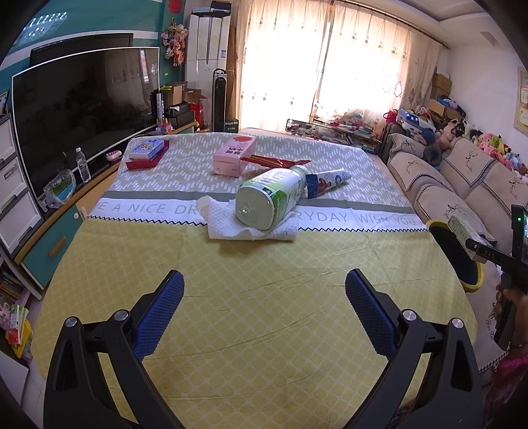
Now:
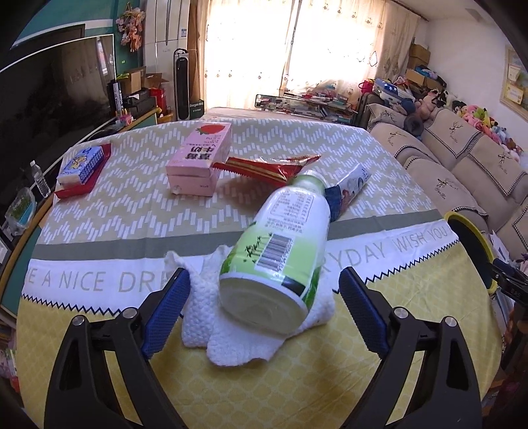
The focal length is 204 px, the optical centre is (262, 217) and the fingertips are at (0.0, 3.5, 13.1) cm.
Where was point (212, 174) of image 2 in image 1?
[240, 164]
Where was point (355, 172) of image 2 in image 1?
[335, 172]
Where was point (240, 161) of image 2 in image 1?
[258, 157]
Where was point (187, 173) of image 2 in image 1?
[225, 160]
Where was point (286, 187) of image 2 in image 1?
[279, 168]
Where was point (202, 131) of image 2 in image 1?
[236, 139]
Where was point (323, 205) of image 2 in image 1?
[297, 176]
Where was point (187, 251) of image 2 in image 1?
[220, 199]
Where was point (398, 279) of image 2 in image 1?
[354, 235]
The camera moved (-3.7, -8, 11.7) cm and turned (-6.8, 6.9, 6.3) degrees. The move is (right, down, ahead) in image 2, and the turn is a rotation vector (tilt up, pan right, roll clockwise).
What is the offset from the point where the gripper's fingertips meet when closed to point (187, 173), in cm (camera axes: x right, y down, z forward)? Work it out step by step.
In image 1: (225, 160)
Lens distortion: small
With the camera's turn undone = (225, 160) rotated by (6.8, -6.9, -6.3) degrees = (189, 137)
Disparity in y = 137 - 173 = -36 px
Pixels from centre = 137 - 217 = -80 px
Depth = (focal length * move down - pixels from centre * move ahead) / disparity = (204 * (-8) - (-80) * 11.7) / (-36) = (-1632 - (-936)) / (-36) = -696 / (-36) = 19.3 cm
Right of the camera ~ -7.6 cm
Down from the camera ~ -4.5 cm
From the fingertips = (right, down, depth) - fingertips = (-7.6, -4.5, 19.3) - (0.0, 3.5, 13.1) = (-7.6, -8.0, 6.2) cm
Would the fingertips close on that exact spot? no
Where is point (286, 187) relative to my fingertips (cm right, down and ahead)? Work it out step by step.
In image 1: (279, 168)
Lens distortion: small
With the camera's turn undone = (279, 168) rotated by (6.8, -6.9, -6.3) degrees = (248, 141)
Disparity in y = 141 - 187 = -46 px
Pixels from centre = 141 - 217 = -76 px
Depth = (focal length * move down - pixels from centre * move ahead) / disparity = (204 * (-8) - (-76) * 11.7) / (-46) = (-1632 - (-889.2)) / (-46) = -742.8 / (-46) = 16.1 cm
Right of the camera = (x - centre x) * depth / focal length = (286 - 262) * 16.1 / 204 = 1.9 cm
Down from the camera = (y - centre y) * depth / focal length = (187 - 217) * 16.1 / 204 = -2.4 cm
From the fingertips = (right, down, depth) - fingertips = (1.9, -2.4, 16.1) - (0.0, 3.5, 13.1) = (1.9, -5.9, 3.0) cm
Would the fingertips close on that exact spot? no
